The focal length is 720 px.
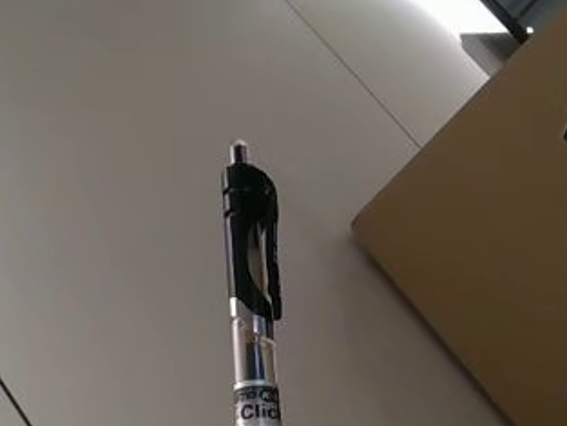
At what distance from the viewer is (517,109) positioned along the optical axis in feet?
2.70

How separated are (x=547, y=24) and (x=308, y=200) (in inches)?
14.72

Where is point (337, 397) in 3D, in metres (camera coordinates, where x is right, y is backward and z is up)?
(0.060, -0.800, -0.208)

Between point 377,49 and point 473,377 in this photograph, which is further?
point 377,49

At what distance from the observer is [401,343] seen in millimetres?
923

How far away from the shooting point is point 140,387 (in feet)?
2.17

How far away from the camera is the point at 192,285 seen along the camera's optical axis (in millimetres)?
780

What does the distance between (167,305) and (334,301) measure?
243 millimetres

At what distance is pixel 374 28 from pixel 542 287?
0.76 metres

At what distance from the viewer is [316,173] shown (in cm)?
105.4

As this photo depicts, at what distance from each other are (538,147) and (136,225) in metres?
0.46

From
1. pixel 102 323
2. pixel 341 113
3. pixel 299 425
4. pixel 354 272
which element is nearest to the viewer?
pixel 102 323

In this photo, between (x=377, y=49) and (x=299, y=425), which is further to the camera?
(x=377, y=49)

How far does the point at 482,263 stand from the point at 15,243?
0.55m

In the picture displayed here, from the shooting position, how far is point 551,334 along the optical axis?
0.87 m

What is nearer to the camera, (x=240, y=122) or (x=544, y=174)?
(x=544, y=174)

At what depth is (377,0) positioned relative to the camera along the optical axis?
5.102ft

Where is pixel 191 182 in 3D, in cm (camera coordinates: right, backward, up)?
(-11.6, -88.6, 3.7)

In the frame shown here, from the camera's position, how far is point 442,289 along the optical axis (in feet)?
3.05

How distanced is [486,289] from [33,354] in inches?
21.64

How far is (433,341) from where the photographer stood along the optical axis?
37.98 inches

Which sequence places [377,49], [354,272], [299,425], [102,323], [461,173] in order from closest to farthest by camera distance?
[102,323] → [299,425] → [461,173] → [354,272] → [377,49]

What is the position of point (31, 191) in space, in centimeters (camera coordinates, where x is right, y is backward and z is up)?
(-26.4, -73.5, 2.3)
